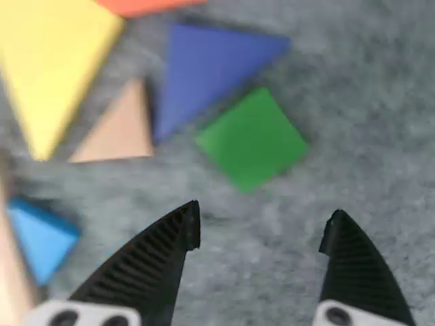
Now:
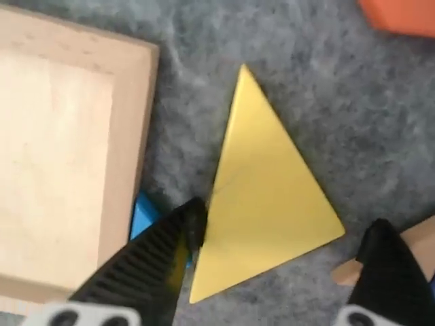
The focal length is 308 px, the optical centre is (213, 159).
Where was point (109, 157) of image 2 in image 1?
out of view
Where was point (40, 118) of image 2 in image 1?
out of view
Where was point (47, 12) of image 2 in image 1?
out of view
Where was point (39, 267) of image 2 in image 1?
out of view
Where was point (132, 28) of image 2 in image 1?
out of view
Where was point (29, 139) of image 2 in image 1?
out of view
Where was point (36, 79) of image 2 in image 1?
out of view
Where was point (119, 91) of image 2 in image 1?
out of view
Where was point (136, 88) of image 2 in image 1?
out of view
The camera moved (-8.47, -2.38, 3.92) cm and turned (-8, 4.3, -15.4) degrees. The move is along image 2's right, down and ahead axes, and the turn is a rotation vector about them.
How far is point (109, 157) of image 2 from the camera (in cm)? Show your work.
Same point in image 1: out of view, so can't triangulate
Depth by eye ≈ 9.9 cm
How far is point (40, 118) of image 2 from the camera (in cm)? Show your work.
Same point in image 1: out of view, so can't triangulate
Depth by eye ≈ 10.1 cm
